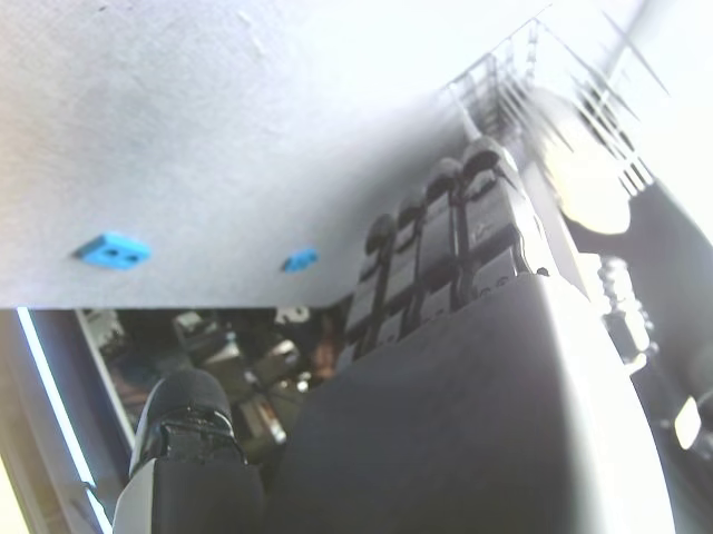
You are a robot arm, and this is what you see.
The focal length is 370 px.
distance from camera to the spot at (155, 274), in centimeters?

About 33.8 centimeters from the camera.

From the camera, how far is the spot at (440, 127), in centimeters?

Looks like 37.5 centimeters.

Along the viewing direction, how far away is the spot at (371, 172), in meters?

0.385 meters.

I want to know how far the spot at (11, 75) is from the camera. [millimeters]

Depth: 141 millimeters.

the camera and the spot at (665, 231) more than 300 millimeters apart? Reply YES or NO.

YES

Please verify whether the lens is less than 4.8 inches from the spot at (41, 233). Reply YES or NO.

NO

